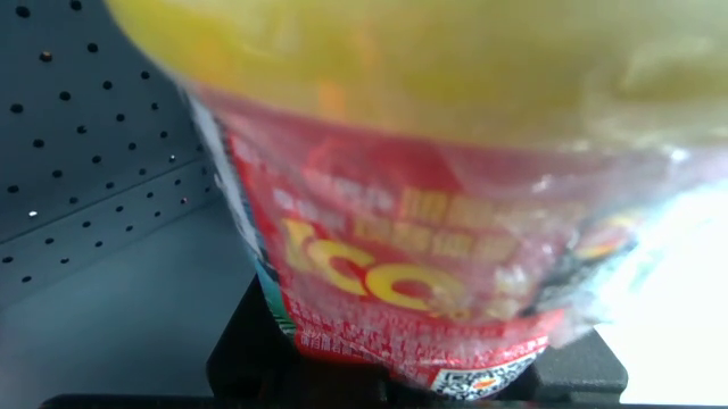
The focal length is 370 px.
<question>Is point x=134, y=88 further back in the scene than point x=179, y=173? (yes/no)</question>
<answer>No</answer>
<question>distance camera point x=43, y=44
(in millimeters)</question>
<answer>Around 230 mm</answer>
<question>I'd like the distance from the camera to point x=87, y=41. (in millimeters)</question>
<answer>Around 244 mm</answer>
